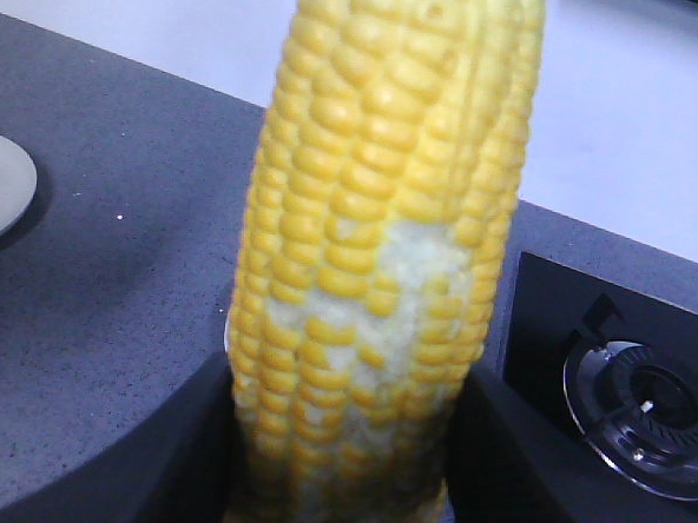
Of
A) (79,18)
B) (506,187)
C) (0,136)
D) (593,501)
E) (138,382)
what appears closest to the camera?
(593,501)

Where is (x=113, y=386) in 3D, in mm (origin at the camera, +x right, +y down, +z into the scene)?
(-189, 101, 471)

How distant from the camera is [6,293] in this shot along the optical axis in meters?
0.51

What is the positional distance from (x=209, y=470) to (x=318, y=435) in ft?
0.07

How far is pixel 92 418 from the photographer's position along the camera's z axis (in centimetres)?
45.1

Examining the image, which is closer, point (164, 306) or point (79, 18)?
point (164, 306)

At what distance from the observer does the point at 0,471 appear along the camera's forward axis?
414 millimetres

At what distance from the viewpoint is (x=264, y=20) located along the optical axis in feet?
2.24

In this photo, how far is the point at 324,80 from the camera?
83 mm

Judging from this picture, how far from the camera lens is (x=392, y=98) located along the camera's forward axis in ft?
0.27

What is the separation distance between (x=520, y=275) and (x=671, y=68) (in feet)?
0.84

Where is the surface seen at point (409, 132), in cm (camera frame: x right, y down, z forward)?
(0.9, -1.9, 8.3)

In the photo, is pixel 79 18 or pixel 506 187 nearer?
pixel 506 187

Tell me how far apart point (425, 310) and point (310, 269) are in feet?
0.06

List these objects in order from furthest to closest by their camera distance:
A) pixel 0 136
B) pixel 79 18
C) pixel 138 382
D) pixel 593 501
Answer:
1. pixel 79 18
2. pixel 0 136
3. pixel 138 382
4. pixel 593 501

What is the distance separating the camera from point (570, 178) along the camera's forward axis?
2.309ft

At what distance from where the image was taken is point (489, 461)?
9.3 cm

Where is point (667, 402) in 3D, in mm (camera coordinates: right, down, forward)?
(287, 127, 530)

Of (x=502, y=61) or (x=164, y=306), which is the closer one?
(x=502, y=61)

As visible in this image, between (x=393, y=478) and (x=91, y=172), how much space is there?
63.2 cm

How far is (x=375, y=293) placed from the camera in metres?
0.09
